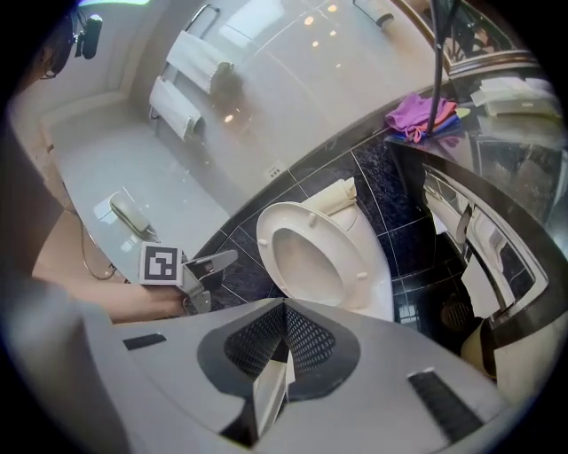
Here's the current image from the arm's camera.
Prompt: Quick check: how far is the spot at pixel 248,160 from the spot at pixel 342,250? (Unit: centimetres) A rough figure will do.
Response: 50 cm

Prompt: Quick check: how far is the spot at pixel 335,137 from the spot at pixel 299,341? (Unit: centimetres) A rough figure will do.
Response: 51 cm

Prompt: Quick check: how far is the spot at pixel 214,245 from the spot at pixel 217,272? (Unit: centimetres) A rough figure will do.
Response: 43 cm

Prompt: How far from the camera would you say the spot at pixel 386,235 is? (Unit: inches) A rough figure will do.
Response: The camera is 22 in from the spot at pixel 386,235.

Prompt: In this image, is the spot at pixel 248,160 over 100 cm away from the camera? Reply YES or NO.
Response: NO

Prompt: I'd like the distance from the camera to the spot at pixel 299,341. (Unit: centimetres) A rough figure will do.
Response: It's roughly 8 cm from the lens.

